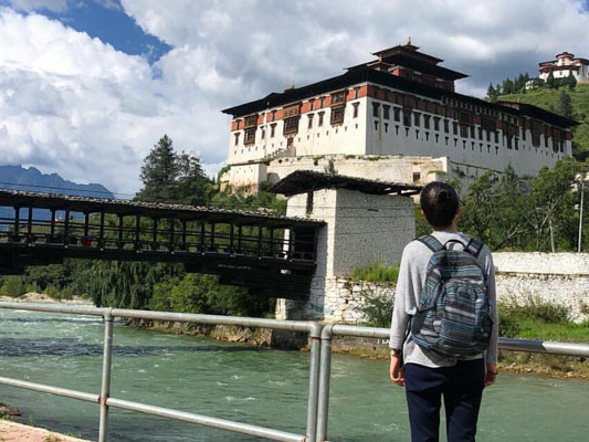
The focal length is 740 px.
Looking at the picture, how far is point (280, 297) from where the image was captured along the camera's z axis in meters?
32.8

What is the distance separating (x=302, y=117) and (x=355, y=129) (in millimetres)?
7396

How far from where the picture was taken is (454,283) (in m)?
2.65

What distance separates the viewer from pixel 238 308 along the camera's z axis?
34.1 metres

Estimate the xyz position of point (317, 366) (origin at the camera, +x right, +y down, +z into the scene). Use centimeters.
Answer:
(11, 66, 335)

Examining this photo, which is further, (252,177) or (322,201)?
(252,177)

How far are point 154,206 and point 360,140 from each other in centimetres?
3674

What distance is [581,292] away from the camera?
28.4 m

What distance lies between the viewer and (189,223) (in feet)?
145

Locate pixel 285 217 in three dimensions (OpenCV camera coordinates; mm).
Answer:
(-369, -165, 31080)

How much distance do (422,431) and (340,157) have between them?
197ft

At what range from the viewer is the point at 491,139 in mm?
71136

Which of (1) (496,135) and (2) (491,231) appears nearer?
(2) (491,231)

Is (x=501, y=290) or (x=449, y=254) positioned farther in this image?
(x=501, y=290)

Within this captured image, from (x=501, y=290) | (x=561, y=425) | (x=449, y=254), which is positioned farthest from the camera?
(x=501, y=290)

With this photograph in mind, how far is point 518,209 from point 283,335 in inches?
929

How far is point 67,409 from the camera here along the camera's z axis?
10.7 meters

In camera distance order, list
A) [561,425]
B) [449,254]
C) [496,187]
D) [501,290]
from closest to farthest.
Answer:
[449,254], [561,425], [501,290], [496,187]

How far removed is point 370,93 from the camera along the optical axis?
61118mm

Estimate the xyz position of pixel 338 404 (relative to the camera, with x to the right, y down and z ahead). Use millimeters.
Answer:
(295, 1226, 4905)

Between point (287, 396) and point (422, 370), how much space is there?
5180 mm

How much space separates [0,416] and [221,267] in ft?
77.8

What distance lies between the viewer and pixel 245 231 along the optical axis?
40198mm
